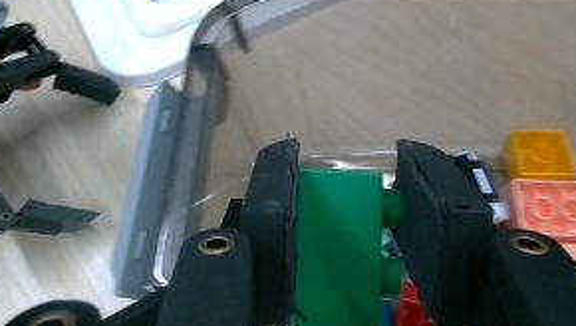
What is the distance between the camera and the green brick at pixel (334,247) (centimeters)? Number only.
9.4
When you look at this photo, can you tell me which of the two, the point at (459,126) or the orange bricks at pixel (555,207), is positioned farther away from the camera that took it?
point at (459,126)
Tell me the distance between the camera and the point at (449,30). (in centimeters) Number only.
19.5
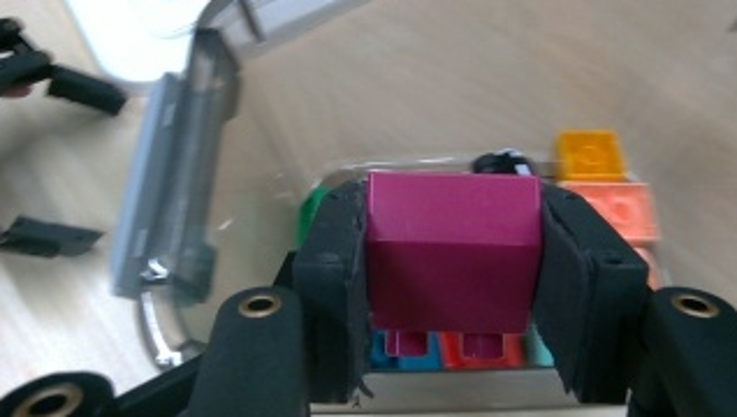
What is the distance between the camera and the bin at pixel (179,170) (centimeters)? Number only.
16.7
When you look at this photo, can you tell me which of the two, the point at (413,394) or the magenta studded block at pixel (448,249), is positioned farther away from the camera that took it?
point at (413,394)
Tell me the distance between the camera and the point at (89,107). (in centimeters) Number only.
33.9
